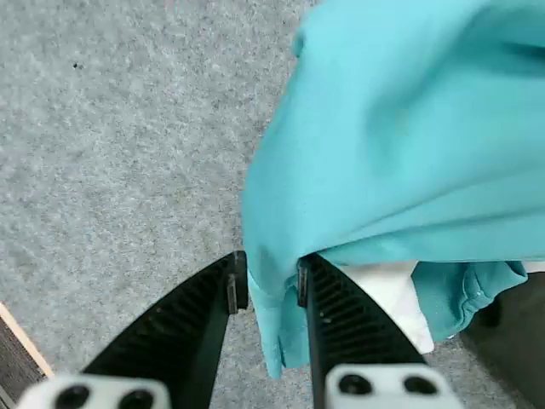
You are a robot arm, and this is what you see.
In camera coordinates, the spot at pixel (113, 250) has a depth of 21.2 cm.
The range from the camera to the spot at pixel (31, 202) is 21.1 cm.
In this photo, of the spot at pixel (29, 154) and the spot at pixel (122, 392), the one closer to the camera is the spot at pixel (122, 392).
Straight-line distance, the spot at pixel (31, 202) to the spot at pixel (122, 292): 6.9 cm.
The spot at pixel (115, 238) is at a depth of 21.1 cm.
